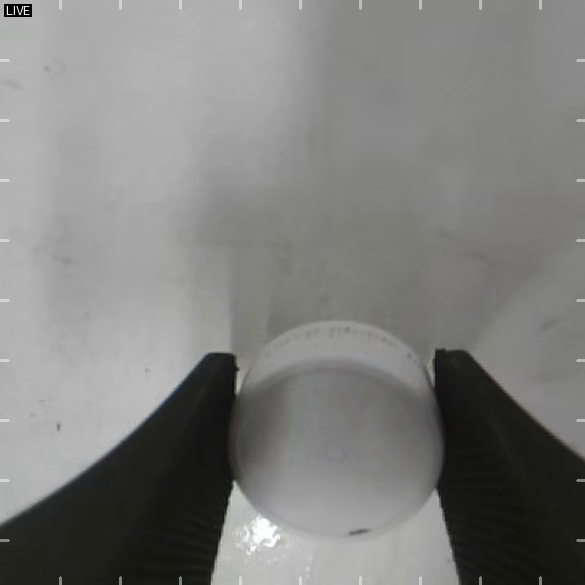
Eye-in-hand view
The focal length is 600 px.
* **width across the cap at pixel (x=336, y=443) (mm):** 36
